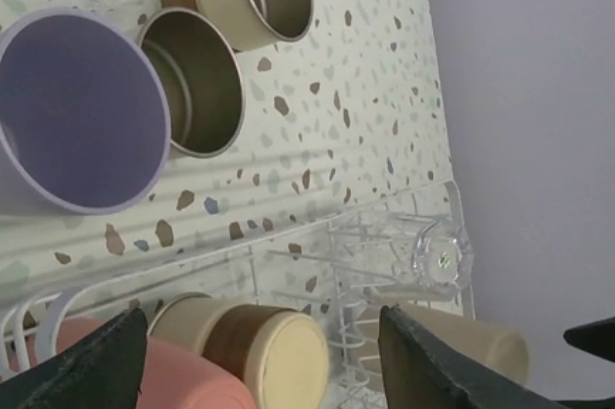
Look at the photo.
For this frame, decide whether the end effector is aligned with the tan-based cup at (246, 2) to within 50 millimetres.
Yes.
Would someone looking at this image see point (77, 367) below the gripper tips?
Yes.
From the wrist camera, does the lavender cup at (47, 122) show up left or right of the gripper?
Left for the lavender cup at (47, 122).
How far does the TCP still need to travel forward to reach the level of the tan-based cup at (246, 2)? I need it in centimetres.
Roughly 23.8 centimetres.
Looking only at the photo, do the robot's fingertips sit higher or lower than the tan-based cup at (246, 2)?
The robot's fingertips are lower in the photo.
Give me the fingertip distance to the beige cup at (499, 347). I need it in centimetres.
Something like 31.4 centimetres.
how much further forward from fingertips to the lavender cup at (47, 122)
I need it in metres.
It's 0.137 metres.
